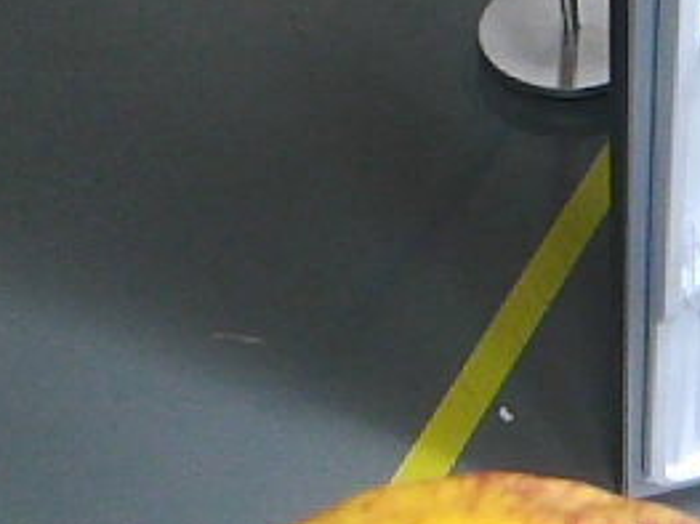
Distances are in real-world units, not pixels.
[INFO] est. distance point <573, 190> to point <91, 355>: 0.64 m
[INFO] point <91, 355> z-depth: 1.67 m
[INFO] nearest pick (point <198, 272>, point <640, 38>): Point <640, 38>
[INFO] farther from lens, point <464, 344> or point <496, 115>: Point <496, 115>
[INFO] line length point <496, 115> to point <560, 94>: 0.09 m
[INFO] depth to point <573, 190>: 1.71 m
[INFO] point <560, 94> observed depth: 1.82 m
